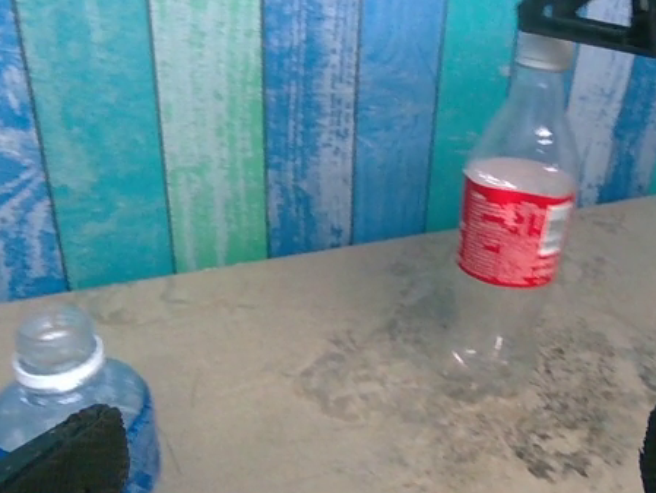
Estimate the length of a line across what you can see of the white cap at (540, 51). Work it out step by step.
Real size ≈ 3.2 cm
Endpoints: (517, 47), (572, 58)
Size in pixels = √((572 − 517)² + (58 − 47)²) = 56 px
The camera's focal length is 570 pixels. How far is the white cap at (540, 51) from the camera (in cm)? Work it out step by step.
Distance from the camera = focal length × real size / size in pixels = 570 × 3.2 / 56 = 32.6 cm
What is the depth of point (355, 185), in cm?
61.7
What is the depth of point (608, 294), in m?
0.57
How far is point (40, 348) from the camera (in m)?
0.21
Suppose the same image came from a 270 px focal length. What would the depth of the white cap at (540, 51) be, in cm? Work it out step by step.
Distance from the camera = focal length × real size / size in pixels = 270 × 3.2 / 56 = 15.4 cm
